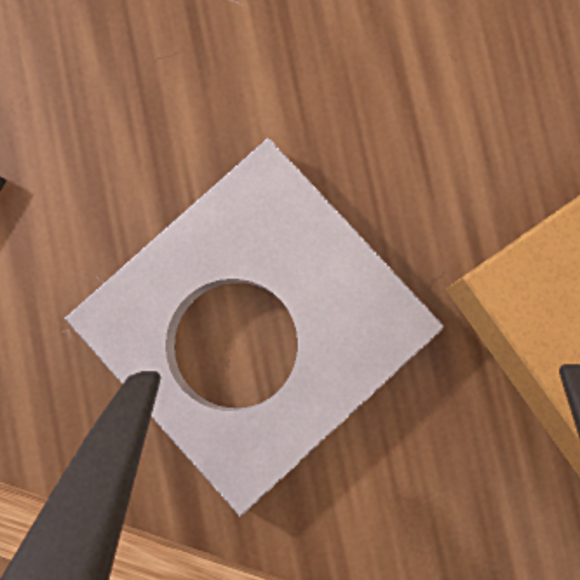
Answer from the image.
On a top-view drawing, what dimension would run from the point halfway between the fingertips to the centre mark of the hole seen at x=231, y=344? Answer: About 3.6 cm
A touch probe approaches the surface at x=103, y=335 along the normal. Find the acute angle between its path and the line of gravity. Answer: About 0°
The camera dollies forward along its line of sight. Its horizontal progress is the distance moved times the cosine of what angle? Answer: About 83°
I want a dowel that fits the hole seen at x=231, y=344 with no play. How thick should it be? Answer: About 3.9 cm
